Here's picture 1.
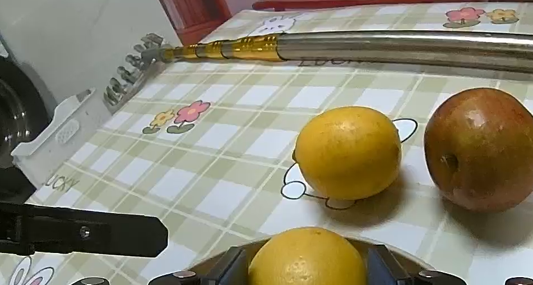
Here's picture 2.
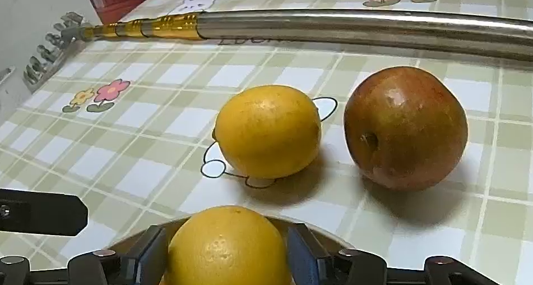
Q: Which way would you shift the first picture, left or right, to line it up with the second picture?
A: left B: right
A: A
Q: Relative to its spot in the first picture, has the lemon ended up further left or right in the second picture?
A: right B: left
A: B
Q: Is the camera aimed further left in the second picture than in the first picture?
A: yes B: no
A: B
